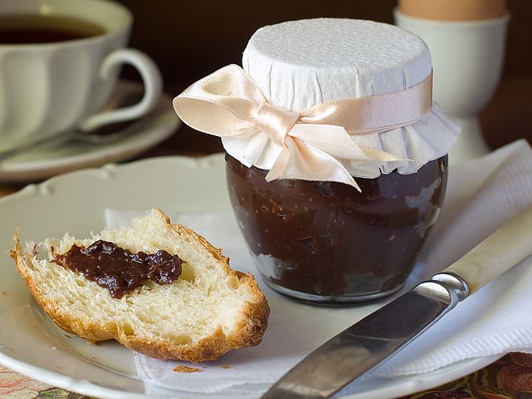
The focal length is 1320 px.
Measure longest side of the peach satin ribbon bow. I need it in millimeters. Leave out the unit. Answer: 80
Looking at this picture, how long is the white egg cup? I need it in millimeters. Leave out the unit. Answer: 62
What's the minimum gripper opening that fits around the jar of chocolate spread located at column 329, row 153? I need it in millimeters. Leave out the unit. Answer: 78
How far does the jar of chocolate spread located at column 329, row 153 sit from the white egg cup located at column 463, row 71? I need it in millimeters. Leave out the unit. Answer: 190
